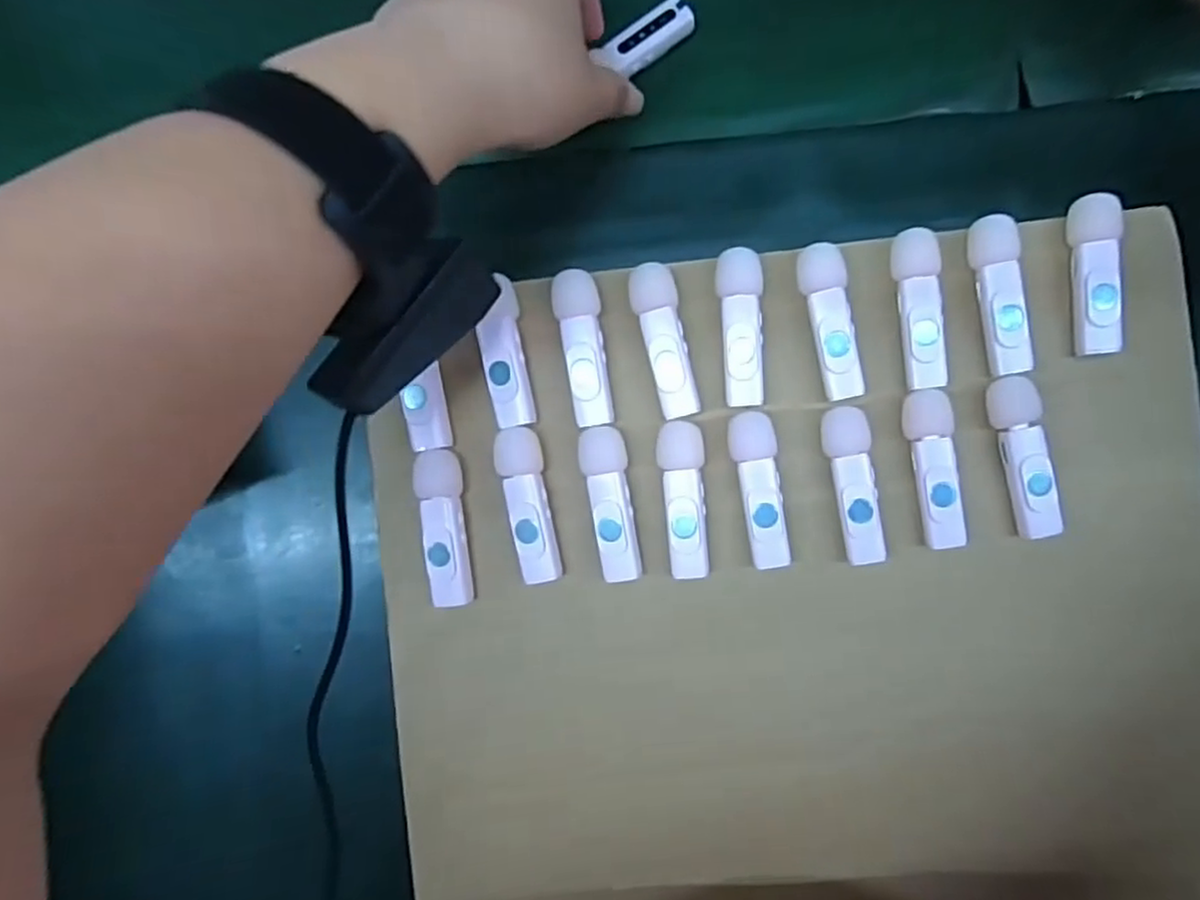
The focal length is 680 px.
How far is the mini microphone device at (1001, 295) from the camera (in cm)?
28.4
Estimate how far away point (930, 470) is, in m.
0.277
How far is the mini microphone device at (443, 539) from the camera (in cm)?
28.7
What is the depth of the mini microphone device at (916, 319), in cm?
28.5
